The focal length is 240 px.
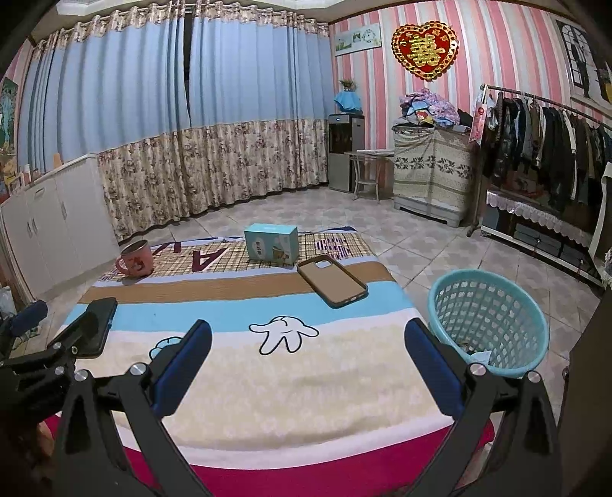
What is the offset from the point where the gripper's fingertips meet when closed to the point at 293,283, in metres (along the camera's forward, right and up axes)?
(0.304, -0.026, -0.024)

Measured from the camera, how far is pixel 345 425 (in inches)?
7.55

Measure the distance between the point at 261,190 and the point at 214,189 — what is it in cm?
61.6

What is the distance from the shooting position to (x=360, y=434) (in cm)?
18.0

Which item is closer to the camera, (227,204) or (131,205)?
(131,205)

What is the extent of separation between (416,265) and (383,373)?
1.24 meters

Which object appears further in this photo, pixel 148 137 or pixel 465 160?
pixel 148 137

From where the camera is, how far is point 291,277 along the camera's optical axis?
451 millimetres

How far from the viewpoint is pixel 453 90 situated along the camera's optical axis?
165.2 cm

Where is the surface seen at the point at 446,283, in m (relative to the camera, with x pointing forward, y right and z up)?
(0.380, 0.257, -0.061)

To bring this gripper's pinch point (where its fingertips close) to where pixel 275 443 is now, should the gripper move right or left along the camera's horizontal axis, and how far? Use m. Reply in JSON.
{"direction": "left", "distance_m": 0.033}

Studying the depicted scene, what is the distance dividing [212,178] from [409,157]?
202.8 centimetres

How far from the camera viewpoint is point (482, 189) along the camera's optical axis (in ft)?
5.58

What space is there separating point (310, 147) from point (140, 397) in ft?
10.41

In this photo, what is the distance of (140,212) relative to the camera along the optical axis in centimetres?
193.4

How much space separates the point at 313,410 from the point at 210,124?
259.9 centimetres

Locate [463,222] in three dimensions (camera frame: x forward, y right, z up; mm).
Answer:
(1921, 1515, 278)

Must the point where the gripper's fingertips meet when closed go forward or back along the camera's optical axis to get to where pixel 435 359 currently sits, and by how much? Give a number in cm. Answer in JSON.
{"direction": "back", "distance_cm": 5.6}

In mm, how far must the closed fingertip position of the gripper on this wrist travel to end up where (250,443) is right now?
173

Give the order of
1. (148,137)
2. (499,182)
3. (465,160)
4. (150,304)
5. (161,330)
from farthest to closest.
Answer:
(148,137) > (465,160) > (499,182) > (150,304) > (161,330)

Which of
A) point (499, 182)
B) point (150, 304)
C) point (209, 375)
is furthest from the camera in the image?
point (499, 182)

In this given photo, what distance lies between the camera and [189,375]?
7.8cm

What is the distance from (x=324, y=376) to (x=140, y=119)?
2.51 meters

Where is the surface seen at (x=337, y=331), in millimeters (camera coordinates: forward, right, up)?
(321, 43, -114)

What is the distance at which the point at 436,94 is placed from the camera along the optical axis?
5.306 ft

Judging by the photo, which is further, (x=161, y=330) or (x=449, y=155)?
(x=449, y=155)

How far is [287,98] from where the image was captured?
244.3 cm
